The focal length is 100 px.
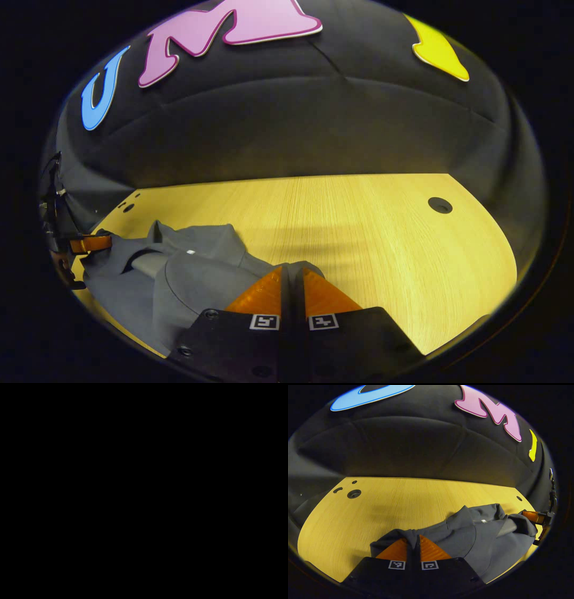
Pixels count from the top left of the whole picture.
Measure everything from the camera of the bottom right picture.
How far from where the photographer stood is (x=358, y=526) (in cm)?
16.1

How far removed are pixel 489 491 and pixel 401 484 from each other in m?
0.398

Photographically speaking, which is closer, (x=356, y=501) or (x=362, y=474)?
(x=356, y=501)

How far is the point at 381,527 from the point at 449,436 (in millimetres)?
337

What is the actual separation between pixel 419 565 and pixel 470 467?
39.2cm

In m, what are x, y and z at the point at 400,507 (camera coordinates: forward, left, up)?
(0.243, 0.082, -0.047)

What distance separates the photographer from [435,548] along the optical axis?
0.096 metres

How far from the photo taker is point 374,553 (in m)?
0.114

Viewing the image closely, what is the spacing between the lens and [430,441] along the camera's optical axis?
255 mm

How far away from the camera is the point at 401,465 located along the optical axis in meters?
0.318

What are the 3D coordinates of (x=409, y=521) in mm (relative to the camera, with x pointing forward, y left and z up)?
(210, 50, -81)

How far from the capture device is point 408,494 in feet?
0.965

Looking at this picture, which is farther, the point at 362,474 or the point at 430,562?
the point at 362,474

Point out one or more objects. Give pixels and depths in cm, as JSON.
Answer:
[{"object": "grey garment", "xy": [477, 539], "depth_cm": 18.4}]

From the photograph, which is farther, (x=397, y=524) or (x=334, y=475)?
(x=334, y=475)

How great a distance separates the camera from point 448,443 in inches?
10.52

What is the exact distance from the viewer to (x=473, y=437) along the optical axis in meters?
0.246

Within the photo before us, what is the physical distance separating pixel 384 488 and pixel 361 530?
0.183 meters
